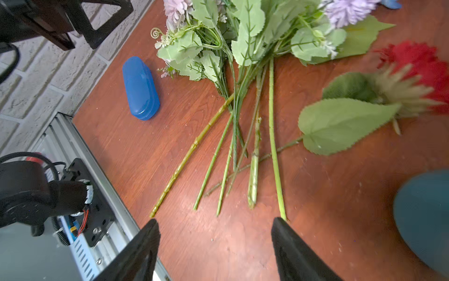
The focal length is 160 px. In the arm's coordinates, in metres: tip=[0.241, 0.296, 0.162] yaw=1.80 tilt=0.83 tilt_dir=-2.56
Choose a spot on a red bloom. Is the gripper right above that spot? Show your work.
Red bloom: pixel (395, 55)
Going straight down, the gripper lands at: (250, 204)
Gap right in the image ≈ 0.172 m
Gap up in the image ≈ 0.147 m
Image right, in the arm's axes = (cos(yaw), sin(yaw)) = (cos(1.80), sin(1.80)) = (-0.227, 0.974)
Image up, in the arm's axes = (-sin(yaw), cos(yaw)) = (-0.974, -0.227)
Move = gap right · image right + gap up · image up = 0.172 · (-0.227, 0.974) + 0.147 · (-0.974, -0.227) = (-0.182, 0.134) m
New position = tip + move = (0.241, 0.296) + (-0.182, 0.134) = (0.059, 0.430) m
Distance to move = √((-0.182)² + 0.134²) = 0.226 m
Lined up (within 0.02 m)? 0.226 ≥ 0.02, so no
